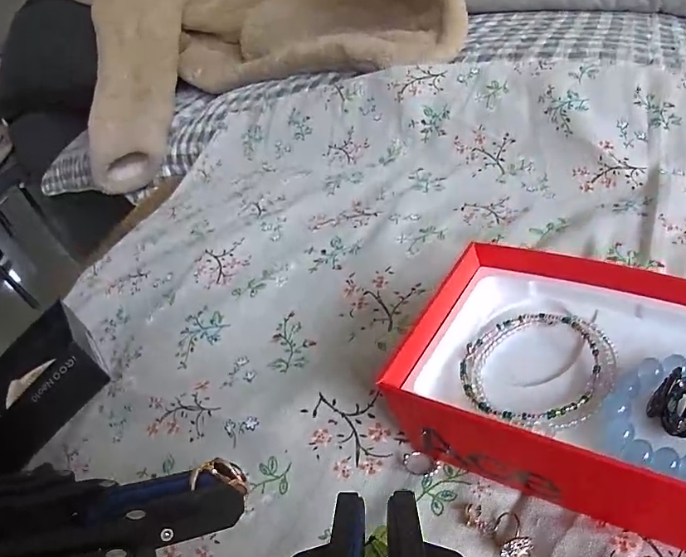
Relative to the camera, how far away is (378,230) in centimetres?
37.7

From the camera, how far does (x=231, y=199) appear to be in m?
0.53

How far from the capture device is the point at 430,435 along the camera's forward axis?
8.24 inches

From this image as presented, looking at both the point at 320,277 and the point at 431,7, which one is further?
the point at 431,7

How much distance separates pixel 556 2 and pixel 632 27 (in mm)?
138

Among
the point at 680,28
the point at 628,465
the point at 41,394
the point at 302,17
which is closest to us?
the point at 628,465

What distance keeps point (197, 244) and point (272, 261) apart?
4.18 inches

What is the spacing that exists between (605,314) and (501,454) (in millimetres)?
82

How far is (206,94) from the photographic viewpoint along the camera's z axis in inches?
36.36

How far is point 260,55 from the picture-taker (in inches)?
32.45

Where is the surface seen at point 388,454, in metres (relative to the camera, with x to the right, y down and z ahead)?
(0.022, 0.086, 0.238)

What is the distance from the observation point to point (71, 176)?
1064 millimetres

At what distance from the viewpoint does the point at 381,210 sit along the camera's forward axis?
0.40 meters

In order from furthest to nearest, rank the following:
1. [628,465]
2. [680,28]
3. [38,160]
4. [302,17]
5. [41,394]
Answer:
[38,160]
[302,17]
[680,28]
[41,394]
[628,465]

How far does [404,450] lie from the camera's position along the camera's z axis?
0.784ft

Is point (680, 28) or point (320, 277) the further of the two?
point (680, 28)

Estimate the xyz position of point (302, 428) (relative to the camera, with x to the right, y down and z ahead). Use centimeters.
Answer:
(-2.2, 7.7, 25.8)

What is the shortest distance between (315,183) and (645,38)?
0.41m

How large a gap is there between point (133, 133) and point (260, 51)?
0.25 m

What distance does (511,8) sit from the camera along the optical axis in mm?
650

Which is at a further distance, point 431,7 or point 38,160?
point 38,160

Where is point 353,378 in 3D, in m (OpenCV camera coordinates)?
(0.006, 0.054, 0.274)

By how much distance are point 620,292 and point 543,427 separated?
7.5 cm
